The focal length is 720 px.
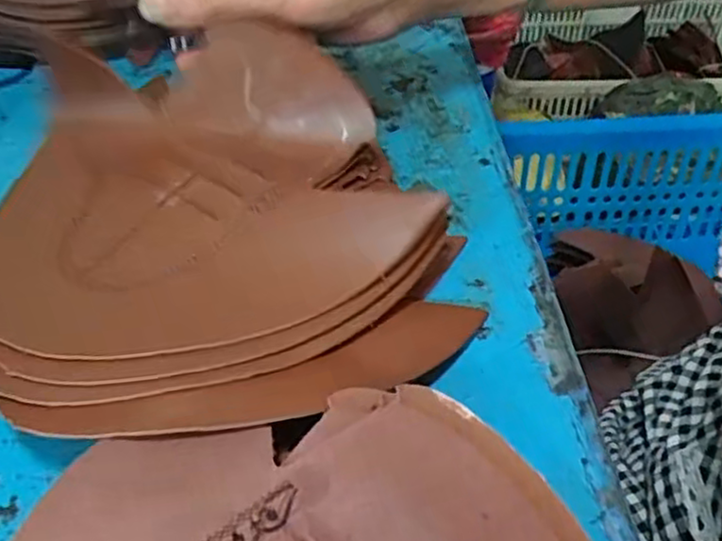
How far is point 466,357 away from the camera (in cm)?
26.9

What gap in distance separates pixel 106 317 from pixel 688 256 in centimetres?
81.0

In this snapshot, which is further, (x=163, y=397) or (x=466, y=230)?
(x=466, y=230)

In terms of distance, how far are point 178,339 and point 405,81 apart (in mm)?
217

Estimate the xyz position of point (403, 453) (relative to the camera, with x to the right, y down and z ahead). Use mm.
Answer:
(13, 55, 211)

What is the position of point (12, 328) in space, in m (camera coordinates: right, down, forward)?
(-0.126, 0.021, 0.259)

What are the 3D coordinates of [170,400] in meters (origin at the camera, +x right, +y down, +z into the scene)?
(-0.063, 0.043, 0.235)

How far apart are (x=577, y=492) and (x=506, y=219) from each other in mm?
132

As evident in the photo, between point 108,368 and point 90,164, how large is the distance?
11.3cm

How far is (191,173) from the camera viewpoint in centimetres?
30.5

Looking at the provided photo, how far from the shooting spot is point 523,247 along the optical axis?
1.019 feet

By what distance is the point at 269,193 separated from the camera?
0.960ft

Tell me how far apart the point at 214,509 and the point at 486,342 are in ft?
0.405

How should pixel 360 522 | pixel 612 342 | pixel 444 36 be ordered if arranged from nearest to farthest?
1. pixel 360 522
2. pixel 444 36
3. pixel 612 342

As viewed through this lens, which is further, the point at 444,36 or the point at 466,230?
the point at 444,36

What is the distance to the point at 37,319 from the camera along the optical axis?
0.854 ft

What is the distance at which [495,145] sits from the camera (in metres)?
0.359

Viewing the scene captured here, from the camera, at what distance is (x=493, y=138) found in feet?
1.196

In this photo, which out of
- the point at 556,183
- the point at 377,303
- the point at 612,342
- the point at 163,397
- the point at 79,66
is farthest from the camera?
the point at 556,183

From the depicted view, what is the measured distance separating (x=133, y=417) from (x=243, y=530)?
59 millimetres

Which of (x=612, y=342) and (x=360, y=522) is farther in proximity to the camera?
(x=612, y=342)

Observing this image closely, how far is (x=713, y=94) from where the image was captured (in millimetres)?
1113

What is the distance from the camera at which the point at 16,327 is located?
10.20 inches
